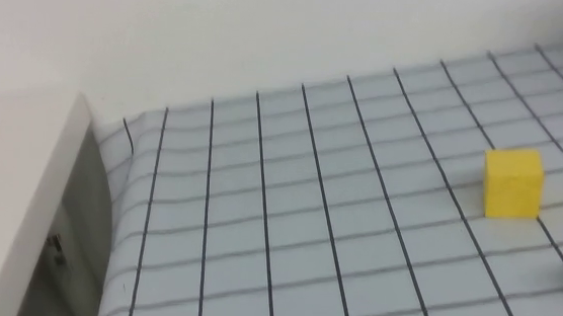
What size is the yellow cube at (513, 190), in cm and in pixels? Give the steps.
True span ≈ 5.2 cm
Endpoints: (513, 217), (514, 148)
Span in the image = sqrt((514 - 513)^2 + (217 - 148)^2) = 69 px
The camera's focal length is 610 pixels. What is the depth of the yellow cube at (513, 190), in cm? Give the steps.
Distance = focal length * true span / span in the image = 610 * 5.2 / 69 = 46.0 cm
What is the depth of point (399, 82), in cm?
67.8
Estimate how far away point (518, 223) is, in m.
0.463
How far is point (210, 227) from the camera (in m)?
0.514
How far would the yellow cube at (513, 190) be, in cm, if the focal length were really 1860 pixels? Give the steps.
Distance = focal length * true span / span in the image = 1860 * 5.2 / 69 = 140.2 cm
